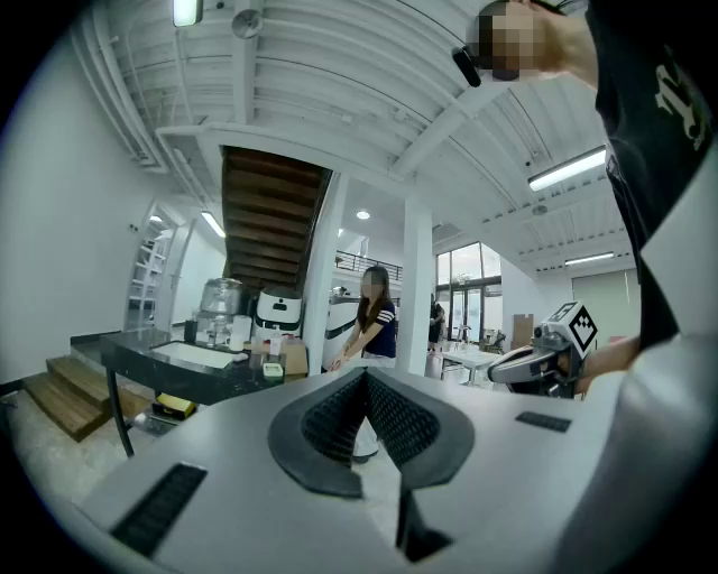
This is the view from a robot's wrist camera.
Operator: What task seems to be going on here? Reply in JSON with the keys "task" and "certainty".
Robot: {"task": "a person is operating hand-held grippers, though what they are about to handle isn't clear", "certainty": "low"}
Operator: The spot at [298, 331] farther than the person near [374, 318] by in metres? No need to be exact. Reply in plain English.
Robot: The spot at [298, 331] is more remote from the camera than the person near [374, 318] by 0.9m.
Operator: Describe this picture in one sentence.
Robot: A wide fisheye view shows a bright white room with a dark staircase, a black table holding various items, and a long-haired woman in a dark top standing in the middle, while someone in black clothing leans in from the right.
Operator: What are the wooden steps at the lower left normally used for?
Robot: They are for stepping up or down between floor levels.
